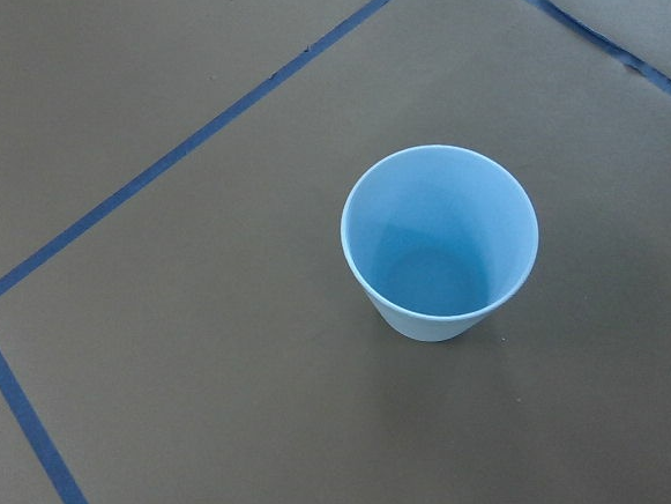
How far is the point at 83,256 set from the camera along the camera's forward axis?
321 millimetres

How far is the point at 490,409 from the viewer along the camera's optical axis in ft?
0.85

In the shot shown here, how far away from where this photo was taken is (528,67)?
0.33 metres

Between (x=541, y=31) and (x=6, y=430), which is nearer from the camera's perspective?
(x=6, y=430)

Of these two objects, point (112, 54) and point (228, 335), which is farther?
point (112, 54)

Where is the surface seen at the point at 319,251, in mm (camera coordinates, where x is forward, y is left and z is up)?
(304, 9, 0)

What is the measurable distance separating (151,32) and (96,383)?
0.24 meters

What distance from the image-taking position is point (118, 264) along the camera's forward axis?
31.6cm

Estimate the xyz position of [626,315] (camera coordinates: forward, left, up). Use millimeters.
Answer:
(269, -147, -32)

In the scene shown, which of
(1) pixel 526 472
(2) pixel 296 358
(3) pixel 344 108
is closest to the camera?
(1) pixel 526 472

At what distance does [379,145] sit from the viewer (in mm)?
325

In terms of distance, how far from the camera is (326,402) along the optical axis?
0.892 feet

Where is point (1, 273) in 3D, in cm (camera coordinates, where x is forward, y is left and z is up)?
(32.4, 20.0, -1.3)

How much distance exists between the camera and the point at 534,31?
0.34 metres

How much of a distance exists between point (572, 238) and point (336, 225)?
0.422ft

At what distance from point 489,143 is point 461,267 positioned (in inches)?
3.32

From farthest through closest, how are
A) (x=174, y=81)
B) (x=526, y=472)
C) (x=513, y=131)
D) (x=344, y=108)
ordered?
(x=174, y=81) → (x=344, y=108) → (x=513, y=131) → (x=526, y=472)

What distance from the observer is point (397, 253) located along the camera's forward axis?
28.0 cm

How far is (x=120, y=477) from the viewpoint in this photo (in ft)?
0.89

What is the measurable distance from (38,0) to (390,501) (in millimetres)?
431

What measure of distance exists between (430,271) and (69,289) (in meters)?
0.21

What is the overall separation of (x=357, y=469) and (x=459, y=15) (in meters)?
0.29

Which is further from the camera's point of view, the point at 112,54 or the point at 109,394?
the point at 112,54
